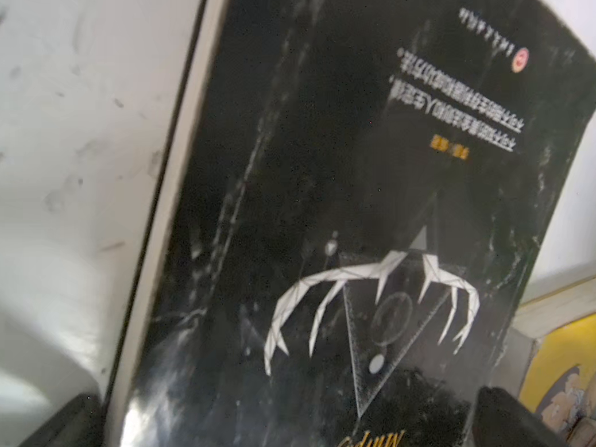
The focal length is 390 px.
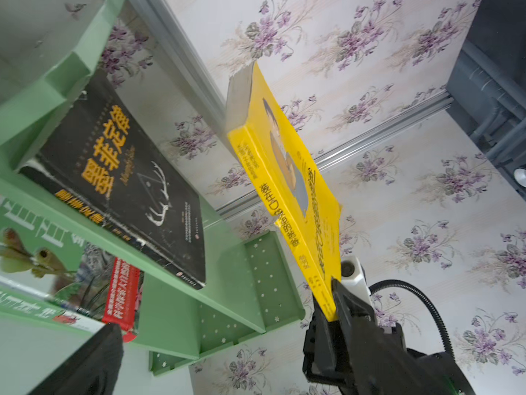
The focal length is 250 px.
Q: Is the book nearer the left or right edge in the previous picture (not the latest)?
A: right
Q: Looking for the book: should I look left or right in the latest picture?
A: left
